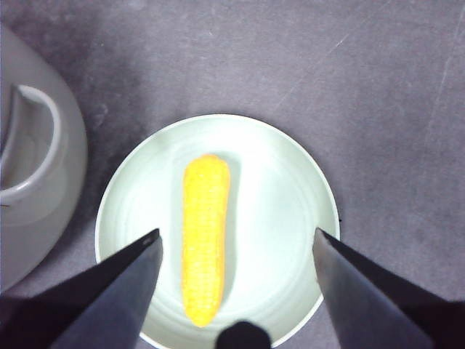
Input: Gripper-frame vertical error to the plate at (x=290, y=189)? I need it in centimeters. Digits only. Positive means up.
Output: -4.8
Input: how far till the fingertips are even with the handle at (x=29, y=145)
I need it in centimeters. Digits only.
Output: 7.8
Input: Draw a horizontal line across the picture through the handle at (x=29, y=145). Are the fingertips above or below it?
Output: below
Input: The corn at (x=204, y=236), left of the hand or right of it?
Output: left
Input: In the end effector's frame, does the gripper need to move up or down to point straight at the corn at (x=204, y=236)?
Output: down
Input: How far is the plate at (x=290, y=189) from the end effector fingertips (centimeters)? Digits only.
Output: 17.0
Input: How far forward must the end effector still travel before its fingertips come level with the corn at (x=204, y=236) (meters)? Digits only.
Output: 0.105
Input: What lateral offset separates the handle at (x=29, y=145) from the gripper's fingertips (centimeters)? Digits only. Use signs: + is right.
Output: -12.7
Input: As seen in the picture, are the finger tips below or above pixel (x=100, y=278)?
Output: above
